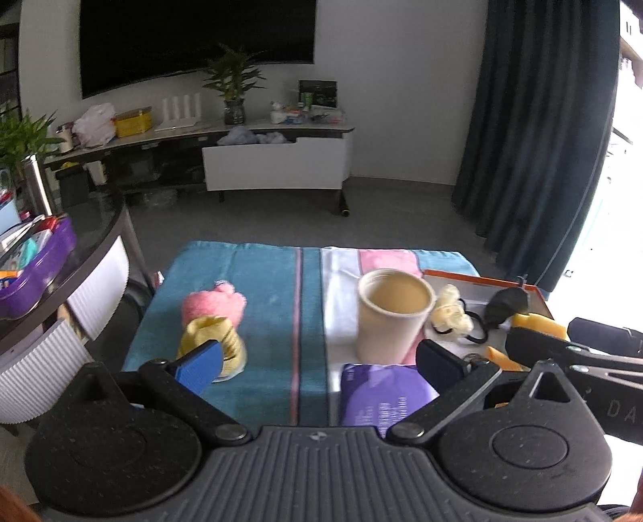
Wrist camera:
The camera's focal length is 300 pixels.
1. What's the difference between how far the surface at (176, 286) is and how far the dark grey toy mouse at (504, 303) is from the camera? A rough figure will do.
The distance from the camera to the surface at (176, 286) exceeds that to the dark grey toy mouse at (504, 303) by 3 inches.
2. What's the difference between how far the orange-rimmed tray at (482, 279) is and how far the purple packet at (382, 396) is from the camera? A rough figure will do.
The distance from the camera to the orange-rimmed tray at (482, 279) exceeds that to the purple packet at (382, 396) by 7 inches.
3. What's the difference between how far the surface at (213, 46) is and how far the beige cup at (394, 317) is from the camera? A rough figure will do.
The distance from the camera to the surface at (213, 46) exceeds that to the beige cup at (394, 317) by 29 inches.
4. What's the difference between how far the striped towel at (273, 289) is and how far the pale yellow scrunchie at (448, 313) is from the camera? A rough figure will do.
The distance from the camera to the striped towel at (273, 289) exceeds that to the pale yellow scrunchie at (448, 313) by 4 inches.
